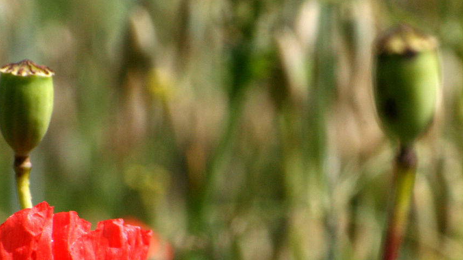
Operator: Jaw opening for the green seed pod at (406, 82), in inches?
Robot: About 0.3 inches across.
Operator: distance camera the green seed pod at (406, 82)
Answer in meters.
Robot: About 0.169 meters from the camera.
